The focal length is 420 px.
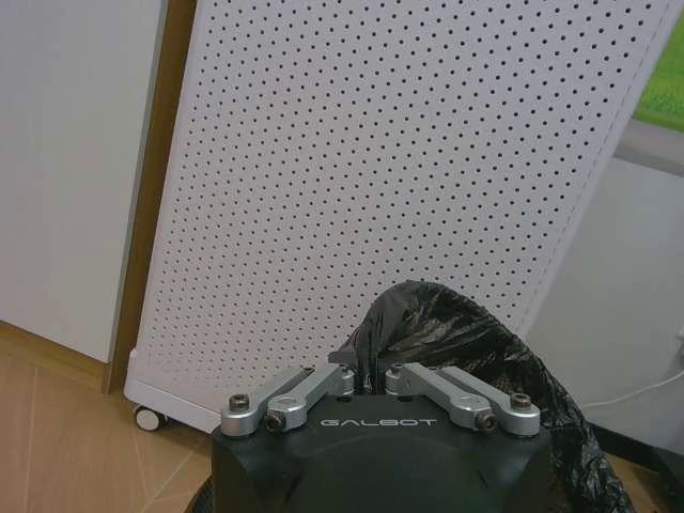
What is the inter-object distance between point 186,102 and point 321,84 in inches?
7.48

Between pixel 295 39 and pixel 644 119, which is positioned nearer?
pixel 295 39

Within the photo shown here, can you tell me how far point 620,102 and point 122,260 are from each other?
0.72 metres

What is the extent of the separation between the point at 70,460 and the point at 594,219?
3.717 feet

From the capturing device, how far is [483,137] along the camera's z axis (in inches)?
19.81

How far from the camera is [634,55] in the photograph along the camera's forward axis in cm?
45.6

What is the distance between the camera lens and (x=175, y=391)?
2.234ft

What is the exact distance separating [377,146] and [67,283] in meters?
0.57

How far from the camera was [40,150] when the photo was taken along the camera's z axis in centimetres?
66.4

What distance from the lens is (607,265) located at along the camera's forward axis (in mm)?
1002

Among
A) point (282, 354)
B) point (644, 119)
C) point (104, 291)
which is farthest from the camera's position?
point (644, 119)

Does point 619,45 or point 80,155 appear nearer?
point 619,45

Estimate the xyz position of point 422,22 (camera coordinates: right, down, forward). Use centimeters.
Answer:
(9.2, -28.3, 49.3)

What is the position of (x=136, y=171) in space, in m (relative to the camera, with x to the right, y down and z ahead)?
(-0.316, -0.140, 0.638)

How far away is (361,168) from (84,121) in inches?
17.21

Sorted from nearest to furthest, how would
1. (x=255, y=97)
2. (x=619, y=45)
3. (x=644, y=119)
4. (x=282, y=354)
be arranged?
1. (x=619, y=45)
2. (x=255, y=97)
3. (x=282, y=354)
4. (x=644, y=119)

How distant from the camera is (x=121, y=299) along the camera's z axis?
27.62 inches

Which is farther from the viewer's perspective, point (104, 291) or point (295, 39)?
point (104, 291)

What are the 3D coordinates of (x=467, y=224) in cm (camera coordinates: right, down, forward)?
(15.5, -4.8, 53.0)

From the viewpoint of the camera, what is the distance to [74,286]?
71.2 cm

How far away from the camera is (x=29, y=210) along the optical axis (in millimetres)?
694

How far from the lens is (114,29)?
593 millimetres

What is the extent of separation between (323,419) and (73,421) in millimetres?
723
